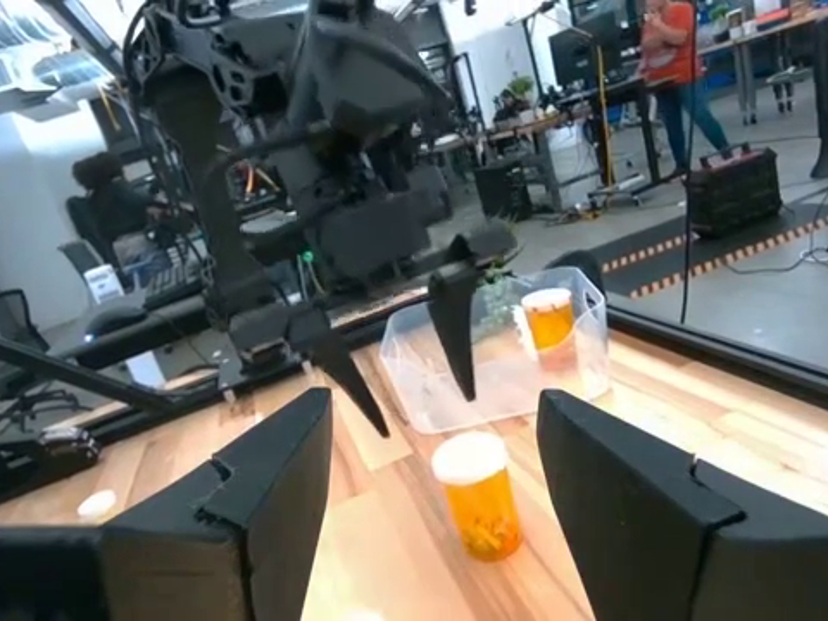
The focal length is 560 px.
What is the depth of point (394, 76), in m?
0.282
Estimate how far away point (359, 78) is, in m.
0.276
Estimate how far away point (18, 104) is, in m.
4.469
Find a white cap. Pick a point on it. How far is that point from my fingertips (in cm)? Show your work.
Where the fingertips would meet: at (443, 407), depth ≈ 10.9 cm
White cap: at (471, 456), depth ≈ 34.3 cm
Forward = object depth − fingertip depth = 34.3 − 10.9 = 23.4 cm
Right of the fingertips ≈ 4.0 cm
Down from the fingertips ≈ 7.0 cm
Total distance = √(forward² + right² + down²) = √(23.4² + 4.0² + 7.0²) = 24.7 cm
